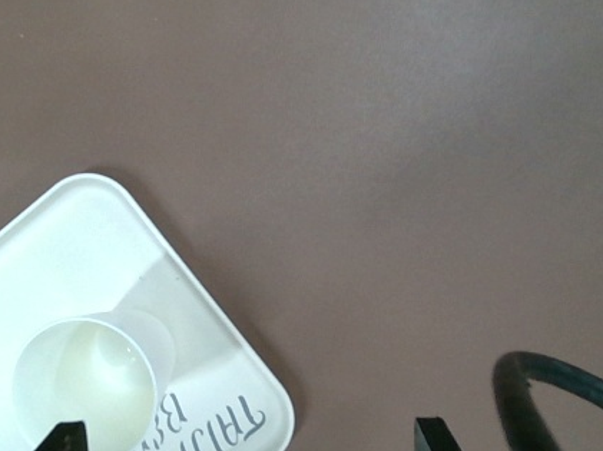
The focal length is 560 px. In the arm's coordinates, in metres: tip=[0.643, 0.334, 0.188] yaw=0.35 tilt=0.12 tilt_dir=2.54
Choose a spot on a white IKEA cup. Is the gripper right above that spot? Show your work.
White IKEA cup: pixel (98, 370)
Where the gripper would land: (287, 312)
Error right in the picture: about -0.121 m
Error up in the picture: about -0.037 m
Picture right, in the arm's axes = (cos(yaw), sin(yaw)) = (cos(0.35), sin(0.35)) = (0.939, 0.343)
Picture up, in the arm's axes = (-sin(yaw), cos(yaw)) = (-0.343, 0.939)
Move = error right * picture right + error up * picture up = -0.121 * (0.939, 0.343) + (-0.037) * (-0.343, 0.939) = (-0.101, -0.076) m
New position = tip + move = (0.643, 0.334) + (-0.101, -0.076) = (0.542, 0.258) m
Length of the move = sqrt((-0.101)^2 + (-0.076)^2) = 0.126 m
Lined up (within 0.02 m)? 0.126 >= 0.02, so no
